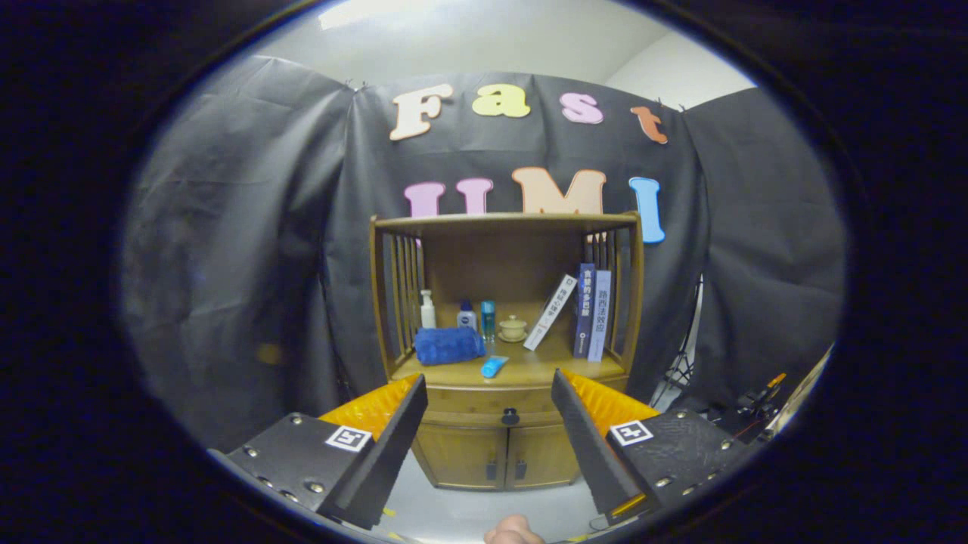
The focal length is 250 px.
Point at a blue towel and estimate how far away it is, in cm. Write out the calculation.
Position in the image: (445, 344)
Edges: (415, 347), (484, 345)
Span in the image = sqrt((484 - 415)**2 + (347 - 345)**2) = 69 px
Physical span ~ 17.5 cm
Depth = focal length * physical span / span in the image = 250 * 17.5 / 69 = 63.4 cm
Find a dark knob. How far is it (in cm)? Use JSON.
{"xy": [509, 420], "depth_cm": 46.2}
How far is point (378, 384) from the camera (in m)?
0.836
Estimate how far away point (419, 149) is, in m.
0.811
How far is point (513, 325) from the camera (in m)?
0.731
